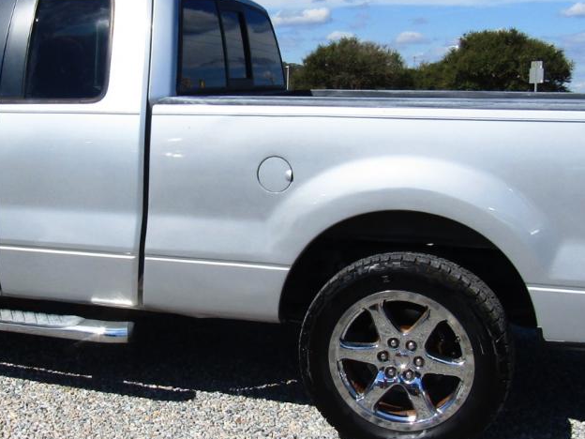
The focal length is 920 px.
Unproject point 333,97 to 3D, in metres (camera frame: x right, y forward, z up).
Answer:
(0.24, 5.61, 0.74)

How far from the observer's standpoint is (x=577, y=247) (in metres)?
3.83

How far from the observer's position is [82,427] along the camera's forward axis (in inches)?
163

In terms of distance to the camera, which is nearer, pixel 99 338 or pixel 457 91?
pixel 99 338

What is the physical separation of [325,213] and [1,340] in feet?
8.11

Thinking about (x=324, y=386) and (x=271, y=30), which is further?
(x=271, y=30)

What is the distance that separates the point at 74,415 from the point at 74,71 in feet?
5.42

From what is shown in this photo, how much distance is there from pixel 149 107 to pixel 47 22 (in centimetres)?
79

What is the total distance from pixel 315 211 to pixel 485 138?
76 cm

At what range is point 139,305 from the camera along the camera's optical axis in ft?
14.3

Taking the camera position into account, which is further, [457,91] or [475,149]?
[457,91]

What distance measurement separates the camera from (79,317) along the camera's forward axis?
4.51 metres

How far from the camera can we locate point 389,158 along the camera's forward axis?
393cm

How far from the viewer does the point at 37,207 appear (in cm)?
437

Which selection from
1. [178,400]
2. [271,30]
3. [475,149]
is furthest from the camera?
[271,30]

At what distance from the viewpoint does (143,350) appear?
5.36 m

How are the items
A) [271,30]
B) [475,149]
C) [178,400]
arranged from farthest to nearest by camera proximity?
[271,30] > [178,400] > [475,149]

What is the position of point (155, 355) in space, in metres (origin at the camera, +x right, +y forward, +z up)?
(-0.79, 5.26, -0.79)

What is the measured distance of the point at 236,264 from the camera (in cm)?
417

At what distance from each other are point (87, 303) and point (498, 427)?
205cm

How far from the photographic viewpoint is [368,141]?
396cm

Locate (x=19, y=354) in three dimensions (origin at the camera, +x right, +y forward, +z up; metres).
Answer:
(-1.57, 5.16, -0.77)

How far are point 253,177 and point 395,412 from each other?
3.99 feet
